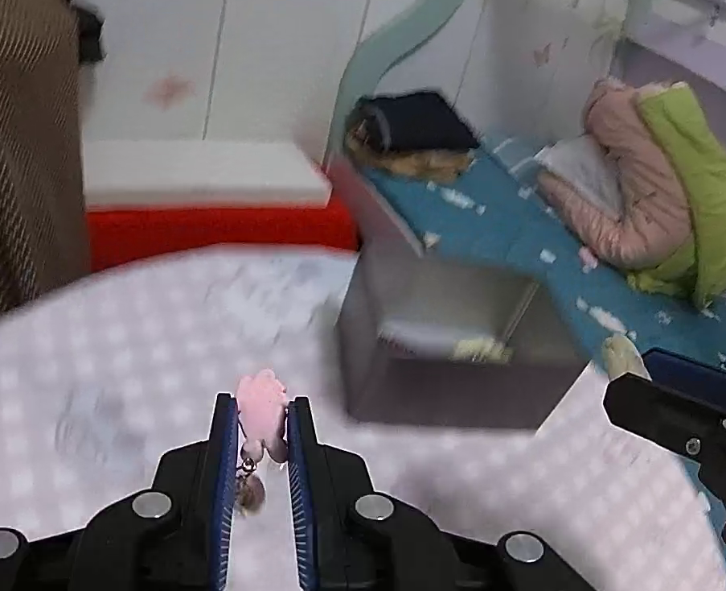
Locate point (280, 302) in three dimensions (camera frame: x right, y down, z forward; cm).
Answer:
(-6.0, 0.5, 35.6)

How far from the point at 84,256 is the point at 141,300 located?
2.442ft

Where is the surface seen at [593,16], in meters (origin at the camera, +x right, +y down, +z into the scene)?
(0.937, -1.022, 1.517)

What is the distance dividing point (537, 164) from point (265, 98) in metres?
0.850

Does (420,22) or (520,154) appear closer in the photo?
(420,22)

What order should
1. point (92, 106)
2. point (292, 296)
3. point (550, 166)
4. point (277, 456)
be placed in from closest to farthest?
1. point (277, 456)
2. point (292, 296)
3. point (92, 106)
4. point (550, 166)

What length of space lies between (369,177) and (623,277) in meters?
0.766

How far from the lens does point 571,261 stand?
4.002ft

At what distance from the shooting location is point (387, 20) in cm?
128.5

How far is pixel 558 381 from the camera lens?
29.0 cm

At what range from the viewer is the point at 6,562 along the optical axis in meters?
0.052

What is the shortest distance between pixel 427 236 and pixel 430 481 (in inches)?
34.04

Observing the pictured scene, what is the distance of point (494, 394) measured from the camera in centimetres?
28.7

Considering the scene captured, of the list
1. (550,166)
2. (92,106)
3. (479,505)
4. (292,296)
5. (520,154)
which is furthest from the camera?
(520,154)

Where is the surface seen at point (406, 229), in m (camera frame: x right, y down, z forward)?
(0.103, -0.151, 1.143)

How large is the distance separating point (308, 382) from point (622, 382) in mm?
201

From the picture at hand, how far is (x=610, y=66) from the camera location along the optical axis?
1.702 meters

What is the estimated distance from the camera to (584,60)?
5.353 ft

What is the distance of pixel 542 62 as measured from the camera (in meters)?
1.567

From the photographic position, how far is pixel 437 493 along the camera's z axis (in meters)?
0.268

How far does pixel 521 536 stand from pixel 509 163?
1.657 m

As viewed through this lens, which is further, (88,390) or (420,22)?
(420,22)

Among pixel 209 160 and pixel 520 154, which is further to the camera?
pixel 520 154
